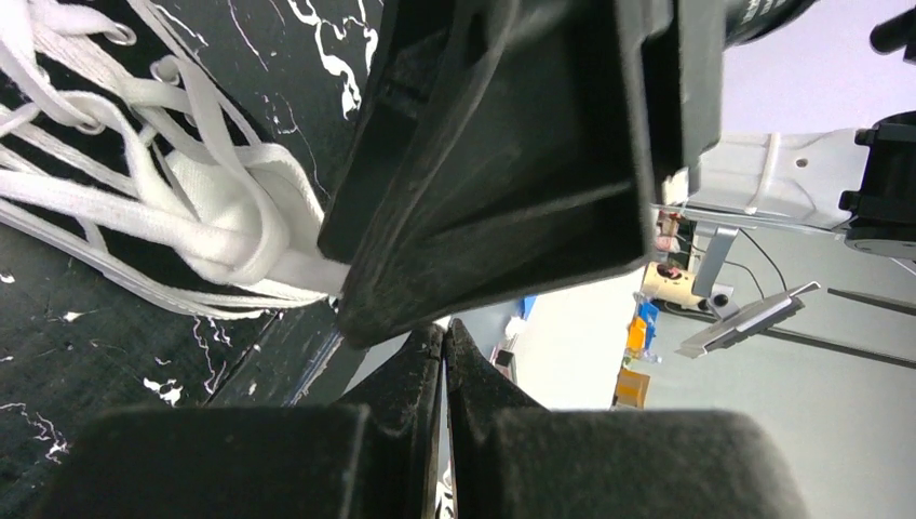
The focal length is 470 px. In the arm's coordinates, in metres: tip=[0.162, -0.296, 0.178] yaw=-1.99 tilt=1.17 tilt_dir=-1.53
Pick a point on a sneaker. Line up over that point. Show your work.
Sneaker: pixel (147, 181)
Where the gripper would land: (119, 234)
Gap right in the picture: about -0.024 m (measured in the arm's xy plane; from this camera angle, the point appears right of the landing spot)
Gap up in the picture: about 0.041 m
Picture right, in the arm's axes = (cos(yaw), sin(yaw)) = (cos(-1.99), sin(-1.99)) = (-0.407, -0.913)
Picture up, in the arm's axes = (-sin(yaw), cos(yaw)) = (0.913, -0.407)
Move = gap right * picture right + gap up * picture up = -0.024 * (-0.407, -0.913) + 0.041 * (0.913, -0.407) = (0.047, 0.005) m
Goal = tip + move = (0.162, -0.296) + (0.047, 0.005) = (0.209, -0.291) m
Distance to move = sqrt(0.047^2 + 0.005^2) = 0.047 m
Lined up before moving (within 0.02 m)? 0.047 >= 0.02, so no
